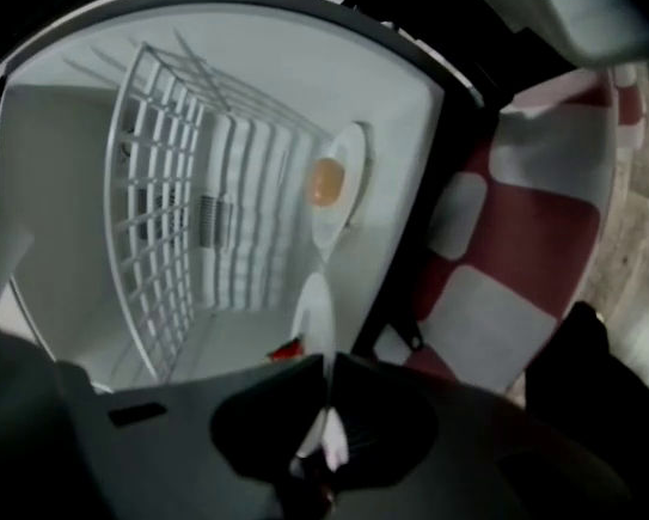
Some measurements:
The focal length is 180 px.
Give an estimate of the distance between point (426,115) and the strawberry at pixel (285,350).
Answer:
22.3cm
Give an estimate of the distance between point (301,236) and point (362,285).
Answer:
19.4cm
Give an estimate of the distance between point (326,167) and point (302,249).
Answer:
16.9cm
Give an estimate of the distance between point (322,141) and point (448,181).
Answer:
20.9cm
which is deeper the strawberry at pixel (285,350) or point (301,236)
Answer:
point (301,236)
